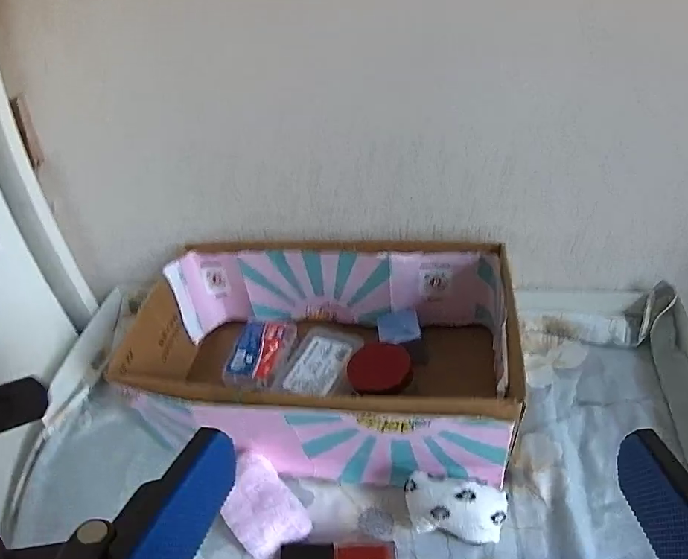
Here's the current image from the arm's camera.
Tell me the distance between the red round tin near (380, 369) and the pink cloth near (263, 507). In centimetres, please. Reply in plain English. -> I'd say 14 cm.
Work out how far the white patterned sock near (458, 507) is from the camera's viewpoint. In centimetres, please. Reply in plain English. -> About 26 cm from the camera.
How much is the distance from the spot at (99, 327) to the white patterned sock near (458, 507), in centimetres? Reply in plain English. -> I'd say 42 cm.
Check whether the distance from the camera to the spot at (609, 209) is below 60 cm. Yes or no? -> Yes.
